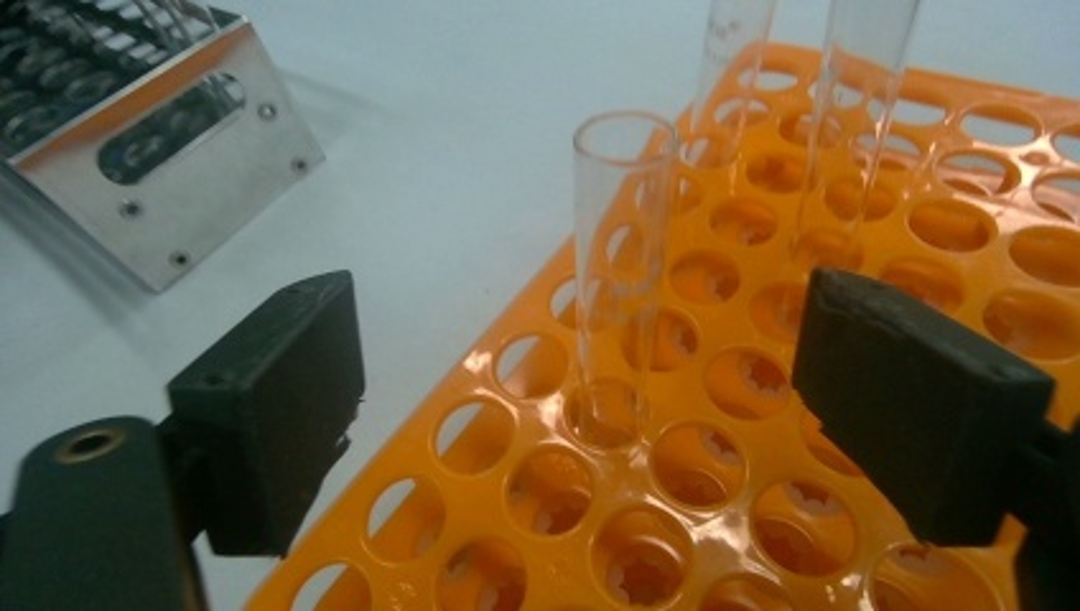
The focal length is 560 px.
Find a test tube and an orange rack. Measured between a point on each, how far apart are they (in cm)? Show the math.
Test tube: pixel (625, 141), depth ≈ 8.0 cm
Orange rack: pixel (729, 518), depth ≈ 10.8 cm
Difference in the image plane ≈ 7.0 cm
Depth difference = 10.8 − 8.0 = 2.8 cm
Distance = √(difference in the image plane² + depth difference²) = √(7.0² + 2.8²) = 7.5 cm
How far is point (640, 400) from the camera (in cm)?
12.4
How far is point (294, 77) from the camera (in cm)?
34.0
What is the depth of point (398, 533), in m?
0.12
